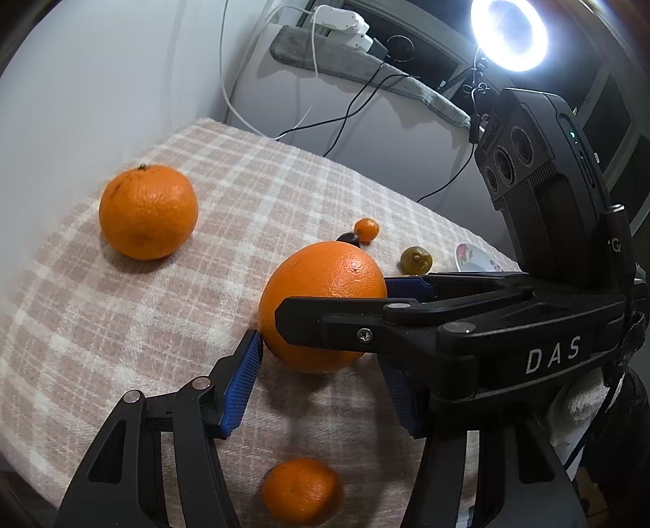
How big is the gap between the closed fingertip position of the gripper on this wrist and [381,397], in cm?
6.7

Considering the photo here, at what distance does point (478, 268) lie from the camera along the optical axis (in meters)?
0.305

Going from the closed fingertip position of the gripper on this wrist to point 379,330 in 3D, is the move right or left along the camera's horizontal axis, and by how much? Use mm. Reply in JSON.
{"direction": "right", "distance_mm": 18}

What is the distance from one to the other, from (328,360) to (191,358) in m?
0.075

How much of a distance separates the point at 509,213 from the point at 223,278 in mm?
181

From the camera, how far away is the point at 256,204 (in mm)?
223

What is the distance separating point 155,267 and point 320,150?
17.96 inches

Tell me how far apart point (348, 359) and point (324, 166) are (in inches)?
11.44

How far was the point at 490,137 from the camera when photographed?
0.314 feet

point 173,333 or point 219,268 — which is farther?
point 219,268

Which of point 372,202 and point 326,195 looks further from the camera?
point 372,202

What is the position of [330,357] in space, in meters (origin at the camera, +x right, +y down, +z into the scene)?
(0.004, 0.038, 0.104)

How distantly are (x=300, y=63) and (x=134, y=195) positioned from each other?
0.427 m

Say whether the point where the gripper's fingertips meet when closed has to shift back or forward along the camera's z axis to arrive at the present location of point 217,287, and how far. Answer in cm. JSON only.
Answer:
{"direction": "forward", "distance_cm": 2.3}

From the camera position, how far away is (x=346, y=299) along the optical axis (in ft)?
0.279

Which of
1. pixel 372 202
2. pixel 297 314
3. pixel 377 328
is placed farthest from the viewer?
pixel 372 202

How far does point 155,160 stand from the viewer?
0.208 m

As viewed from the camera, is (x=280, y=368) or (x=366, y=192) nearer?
(x=280, y=368)

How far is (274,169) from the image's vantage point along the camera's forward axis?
0.915ft

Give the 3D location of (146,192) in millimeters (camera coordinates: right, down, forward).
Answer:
(-101, -45, 115)

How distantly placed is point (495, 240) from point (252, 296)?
0.750 meters

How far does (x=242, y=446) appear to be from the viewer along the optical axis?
9.8 cm

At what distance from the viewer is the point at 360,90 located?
1.288ft

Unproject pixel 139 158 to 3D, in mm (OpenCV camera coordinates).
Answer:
(-198, -122, 200)

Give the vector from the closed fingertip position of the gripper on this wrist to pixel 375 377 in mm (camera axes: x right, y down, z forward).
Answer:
(38, 38, 25)

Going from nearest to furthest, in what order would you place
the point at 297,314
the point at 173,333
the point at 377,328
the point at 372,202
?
the point at 377,328 → the point at 297,314 → the point at 173,333 → the point at 372,202

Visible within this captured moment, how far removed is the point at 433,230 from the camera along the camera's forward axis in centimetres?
35.4
